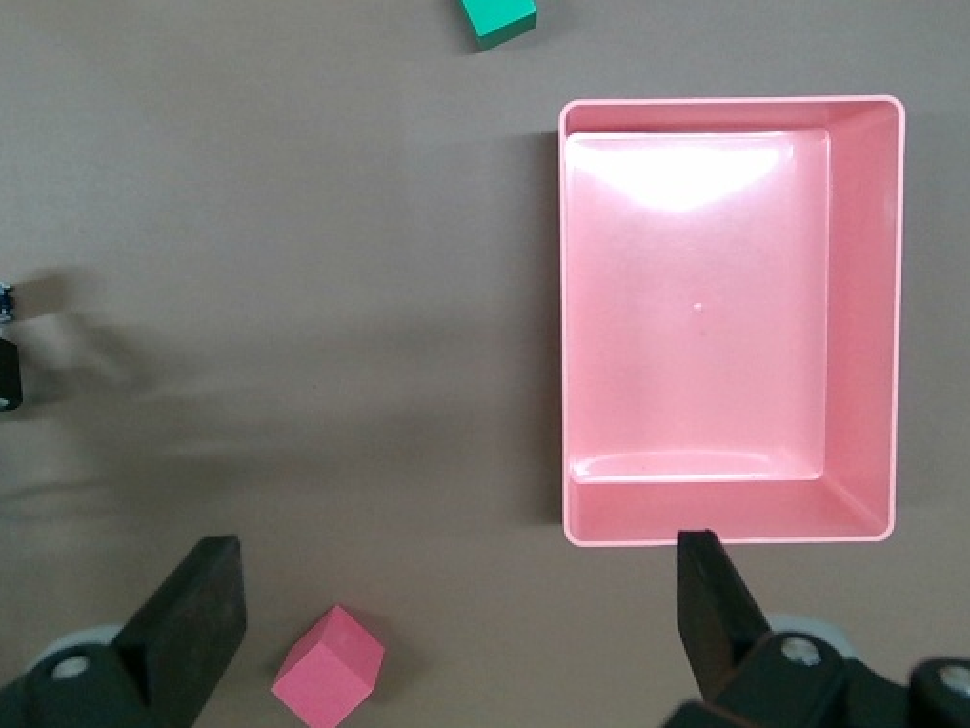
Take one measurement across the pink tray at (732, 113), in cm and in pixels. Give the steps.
Actual size ≈ 32.3 cm
Edge pixels: (731, 100), (736, 542)
Size in pixels = √((736 - 731)² + (542 - 100)²) = 442 px
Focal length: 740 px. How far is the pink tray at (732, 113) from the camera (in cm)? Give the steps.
Distance = focal length · actual size / size in pixels = 740 · 32.3 / 442 = 54.1 cm
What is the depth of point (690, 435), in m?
0.628
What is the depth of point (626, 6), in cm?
59.8
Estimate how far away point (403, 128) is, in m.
0.610
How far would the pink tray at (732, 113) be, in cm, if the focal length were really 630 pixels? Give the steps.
Distance = focal length · actual size / size in pixels = 630 · 32.3 / 442 = 46.0 cm
